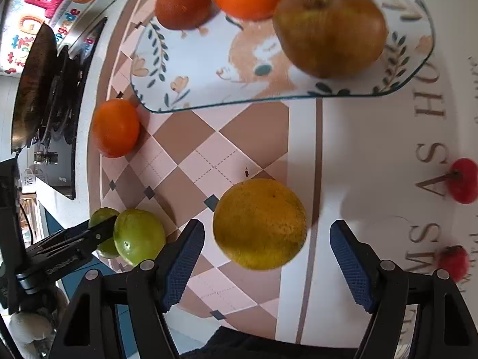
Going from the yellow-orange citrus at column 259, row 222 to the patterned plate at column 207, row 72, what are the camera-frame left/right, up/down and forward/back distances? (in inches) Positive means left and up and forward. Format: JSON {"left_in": 1.9, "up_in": 4.3, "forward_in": 2.4}
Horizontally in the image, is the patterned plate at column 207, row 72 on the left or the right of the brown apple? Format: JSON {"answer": "left"}
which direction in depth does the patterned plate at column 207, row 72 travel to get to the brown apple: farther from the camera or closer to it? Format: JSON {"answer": "closer"}
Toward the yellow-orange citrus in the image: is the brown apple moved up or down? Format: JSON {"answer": "down"}
